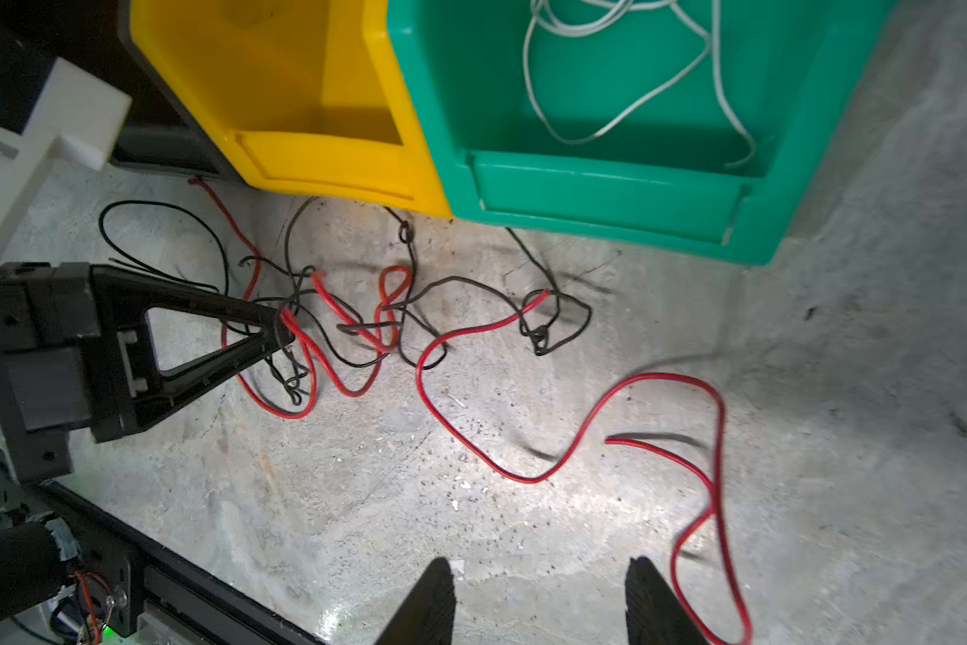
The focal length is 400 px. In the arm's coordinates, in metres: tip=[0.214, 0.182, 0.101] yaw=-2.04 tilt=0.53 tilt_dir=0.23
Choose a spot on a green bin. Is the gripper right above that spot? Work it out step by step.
Green bin: pixel (646, 186)
Where the gripper would land: (607, 454)
Gap right in the picture ≈ 0.020 m
Gap up in the picture ≈ 0.098 m
Picture right, in the arm's axes = (cos(yaw), sin(yaw)) = (cos(-2.04), sin(-2.04)) = (-0.452, -0.892)
Picture up, in the arm's axes = (-sin(yaw), cos(yaw)) = (0.892, -0.452)
Move = gap right × picture right + gap up × picture up = 0.020 × (-0.452, -0.892) + 0.098 × (0.892, -0.452) = (0.078, -0.062) m
Target = tip + move = (0.214, 0.182) + (0.078, -0.062) = (0.292, 0.120) m
Length of the move = √(0.078² + (-0.062)²) = 0.100 m
Lined up (within 0.02 m)? 0.100 ≥ 0.02, so no
